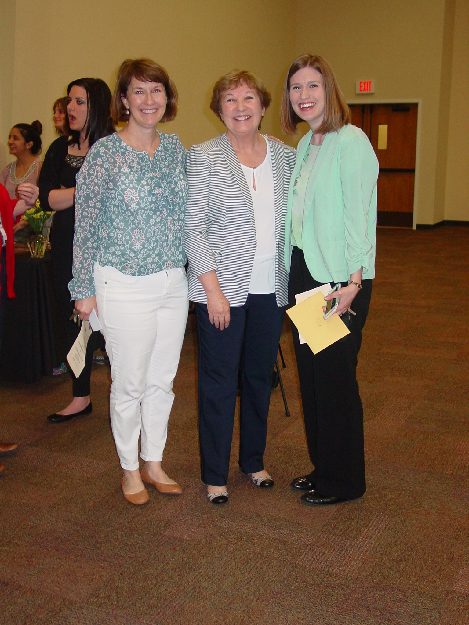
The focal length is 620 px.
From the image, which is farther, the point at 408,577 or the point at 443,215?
the point at 443,215

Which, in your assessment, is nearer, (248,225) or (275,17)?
(248,225)

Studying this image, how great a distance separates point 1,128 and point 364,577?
15.6 ft

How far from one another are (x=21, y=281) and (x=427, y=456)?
251 cm

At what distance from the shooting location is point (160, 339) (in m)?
2.30

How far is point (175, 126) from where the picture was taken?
25.8 feet

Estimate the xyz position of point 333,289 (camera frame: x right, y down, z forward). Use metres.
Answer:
(0.34, -0.08, 2.12)

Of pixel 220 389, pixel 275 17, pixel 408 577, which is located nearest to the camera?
pixel 408 577

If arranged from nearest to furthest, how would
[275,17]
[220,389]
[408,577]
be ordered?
[408,577], [220,389], [275,17]

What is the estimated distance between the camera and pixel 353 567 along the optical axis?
1991mm

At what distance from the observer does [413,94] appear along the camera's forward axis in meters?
11.0

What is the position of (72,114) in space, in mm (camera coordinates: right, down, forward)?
(-751, -918, 2867)

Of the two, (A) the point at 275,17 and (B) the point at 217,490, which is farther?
(A) the point at 275,17

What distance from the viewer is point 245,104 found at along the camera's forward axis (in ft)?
6.98

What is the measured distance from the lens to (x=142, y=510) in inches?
92.4

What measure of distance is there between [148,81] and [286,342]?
2810 mm

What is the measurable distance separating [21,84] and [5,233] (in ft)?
10.8

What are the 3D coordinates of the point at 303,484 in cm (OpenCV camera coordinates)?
(28, 69, 250)

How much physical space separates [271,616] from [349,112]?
160cm

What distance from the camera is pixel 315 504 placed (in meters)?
2.38

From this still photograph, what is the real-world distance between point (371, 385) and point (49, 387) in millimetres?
1954

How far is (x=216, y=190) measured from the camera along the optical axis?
215cm

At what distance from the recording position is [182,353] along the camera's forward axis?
4352 millimetres
